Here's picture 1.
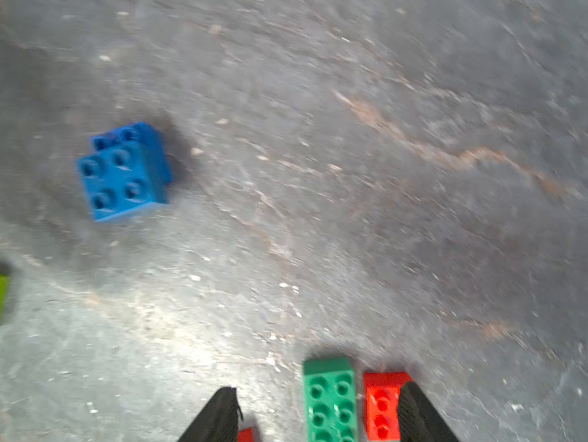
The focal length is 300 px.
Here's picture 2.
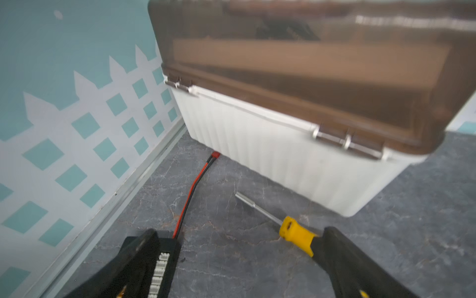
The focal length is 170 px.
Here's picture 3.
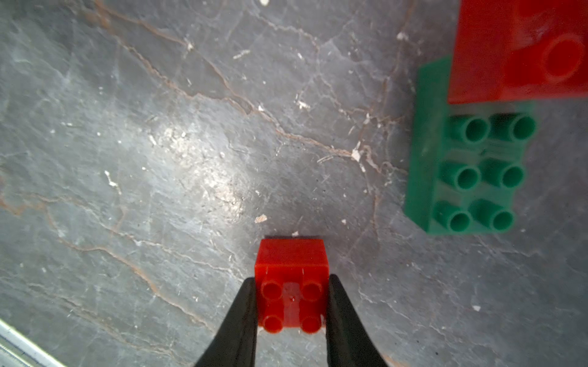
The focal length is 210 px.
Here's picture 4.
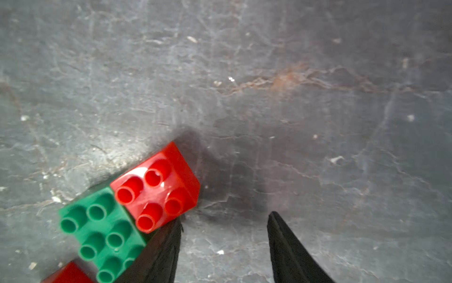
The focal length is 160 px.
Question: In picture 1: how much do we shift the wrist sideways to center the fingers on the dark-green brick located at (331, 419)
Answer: 0.9 cm right

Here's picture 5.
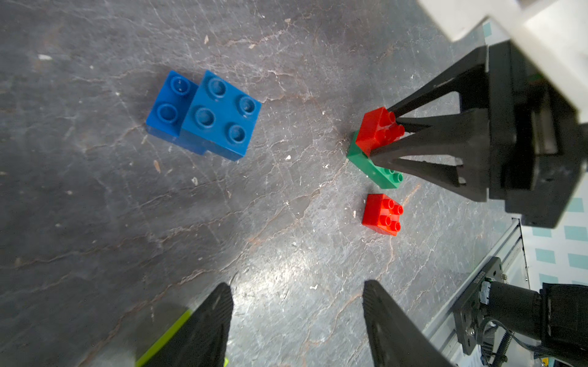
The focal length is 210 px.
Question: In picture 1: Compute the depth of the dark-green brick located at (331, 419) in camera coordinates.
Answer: 18.8 cm

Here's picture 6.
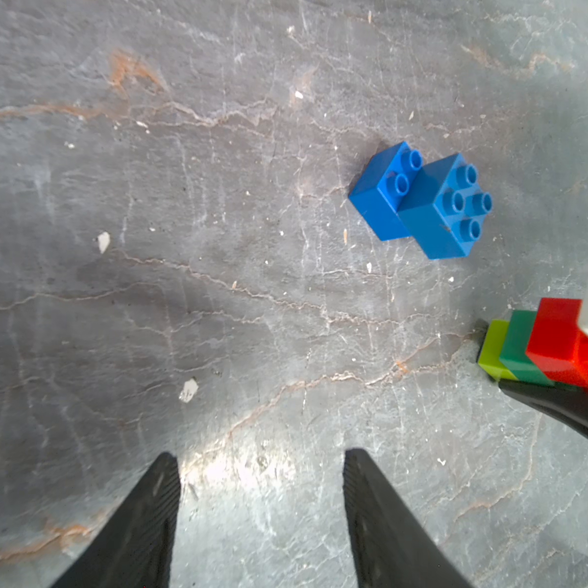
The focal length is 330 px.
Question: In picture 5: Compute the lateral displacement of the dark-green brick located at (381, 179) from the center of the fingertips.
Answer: 8.9 cm right

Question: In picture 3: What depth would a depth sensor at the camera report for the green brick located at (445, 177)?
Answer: 7.8 cm

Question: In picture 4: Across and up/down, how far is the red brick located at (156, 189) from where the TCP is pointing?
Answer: 3.3 cm left and 3.2 cm up

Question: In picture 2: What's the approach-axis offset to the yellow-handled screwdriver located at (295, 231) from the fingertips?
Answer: 7.2 cm

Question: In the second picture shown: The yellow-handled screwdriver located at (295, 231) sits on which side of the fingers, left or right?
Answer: Right

